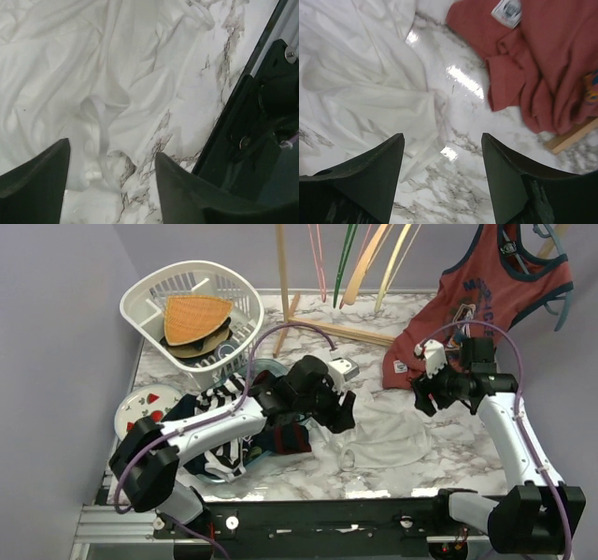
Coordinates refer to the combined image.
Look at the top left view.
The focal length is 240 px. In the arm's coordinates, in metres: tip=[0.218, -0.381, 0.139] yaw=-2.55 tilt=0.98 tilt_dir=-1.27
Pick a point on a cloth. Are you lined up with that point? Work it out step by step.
Cloth: pixel (46, 69)
Going straight down, the gripper lands at: (82, 151)
Offset right in the picture ≈ -0.030 m
Offset up in the picture ≈ 0.076 m
Picture right, in the arm's axes = (cos(yaw), sin(yaw)) = (cos(-2.55), sin(-2.55)) = (-0.830, -0.558)
Picture up, in the arm's axes = (-sin(yaw), cos(yaw)) = (0.558, -0.830)
Move = offset right * picture right + offset up * picture up = -0.030 * (-0.830, -0.558) + 0.076 * (0.558, -0.830) = (0.067, -0.046) m
Goal = tip + move = (0.218, -0.381) + (0.067, -0.046) = (0.285, -0.427) m
Length of the move = sqrt(0.067^2 + (-0.046)^2) = 0.081 m
Lined up (within 0.02 m)? 0.081 >= 0.02, so no
